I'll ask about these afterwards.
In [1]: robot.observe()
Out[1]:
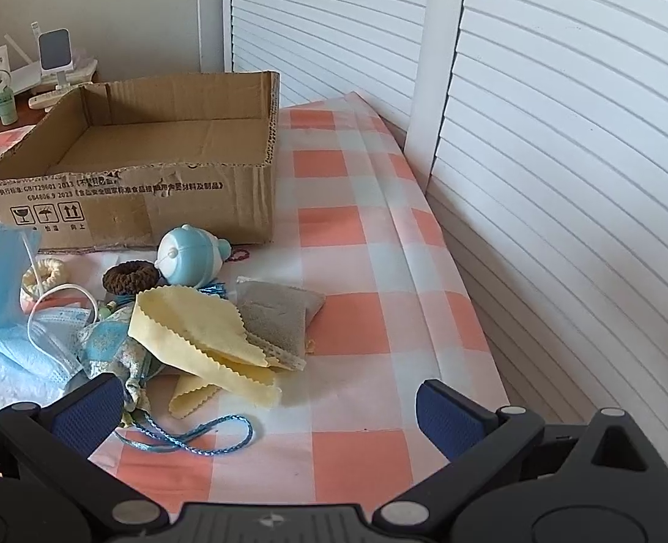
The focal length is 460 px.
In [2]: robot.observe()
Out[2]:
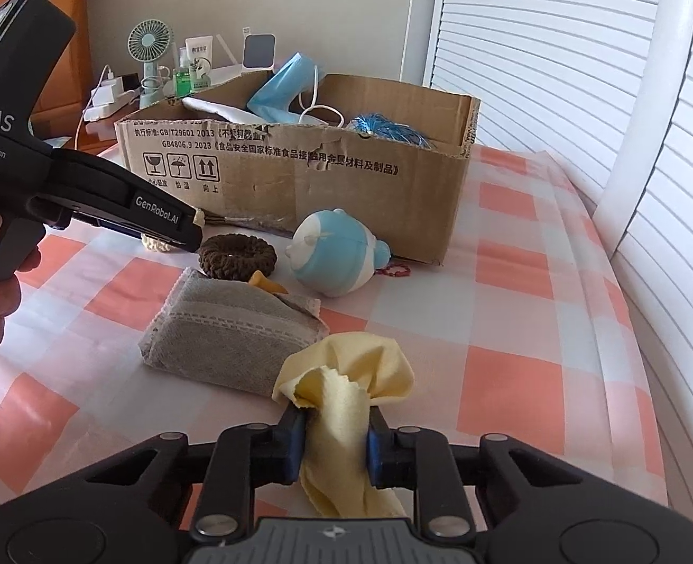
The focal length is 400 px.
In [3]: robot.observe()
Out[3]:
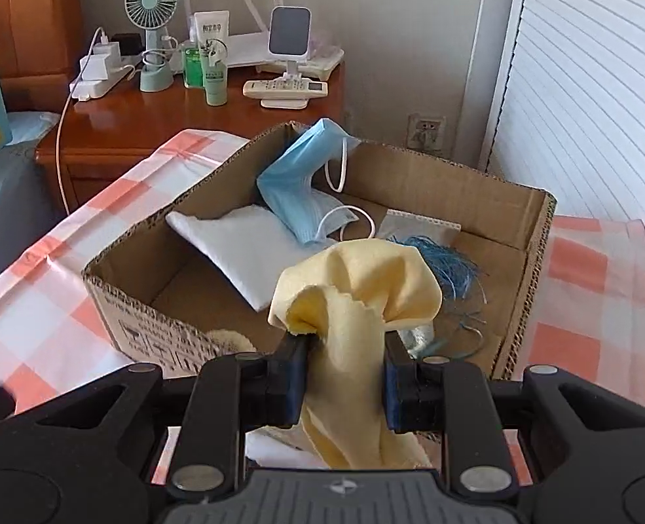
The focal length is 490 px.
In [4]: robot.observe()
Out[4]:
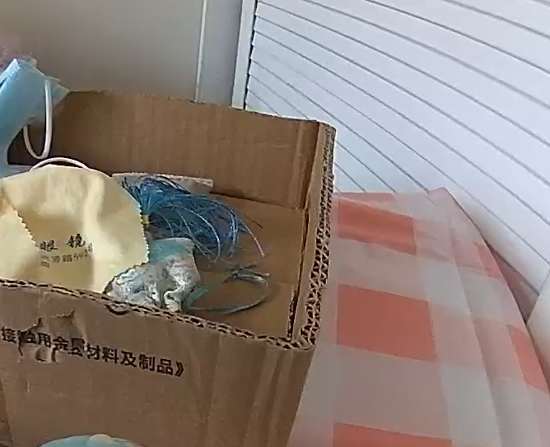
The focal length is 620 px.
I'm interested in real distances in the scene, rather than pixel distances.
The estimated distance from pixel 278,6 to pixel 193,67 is two hundred twenty-four millimetres.
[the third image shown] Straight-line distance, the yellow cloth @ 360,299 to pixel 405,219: two hundred sixty-seven millimetres.
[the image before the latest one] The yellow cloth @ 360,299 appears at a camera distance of one hundred forty-three millimetres.
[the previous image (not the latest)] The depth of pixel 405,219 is four hundred millimetres.
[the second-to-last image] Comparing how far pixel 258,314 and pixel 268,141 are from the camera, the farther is pixel 268,141.
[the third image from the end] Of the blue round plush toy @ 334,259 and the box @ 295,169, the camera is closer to the blue round plush toy.
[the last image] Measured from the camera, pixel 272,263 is three hundred twenty-six millimetres away.
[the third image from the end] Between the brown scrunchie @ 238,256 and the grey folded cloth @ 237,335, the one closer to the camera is the grey folded cloth.
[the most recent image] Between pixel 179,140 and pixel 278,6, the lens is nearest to pixel 179,140.
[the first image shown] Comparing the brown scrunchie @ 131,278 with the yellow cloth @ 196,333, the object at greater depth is the brown scrunchie.
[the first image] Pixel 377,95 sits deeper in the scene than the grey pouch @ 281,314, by three hundred thirty millimetres.
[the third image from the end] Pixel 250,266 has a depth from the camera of two hundred seventeen millimetres.
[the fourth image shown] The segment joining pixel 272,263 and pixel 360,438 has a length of one hundred thirteen millimetres.
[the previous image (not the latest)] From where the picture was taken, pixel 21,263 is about three hundred eighty-seven millimetres away.
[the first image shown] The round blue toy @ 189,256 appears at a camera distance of two hundred ninety-nine millimetres.
